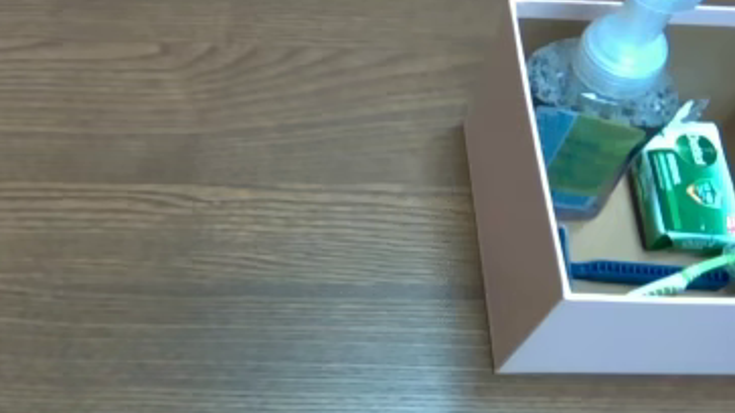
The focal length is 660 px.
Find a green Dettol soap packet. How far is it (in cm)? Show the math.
Position in the image: (689, 207)
Edge pixels: (637, 195), (731, 181)
Apparent span = sqrt((731 - 637)**2 + (195 - 181)**2) = 95 px
Actual span ~ 5.8 cm
Depth = focal length * actual span / apparent span = 660 * 5.8 / 95 = 40.3 cm
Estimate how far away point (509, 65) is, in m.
0.356
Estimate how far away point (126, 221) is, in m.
0.405
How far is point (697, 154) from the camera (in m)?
0.415
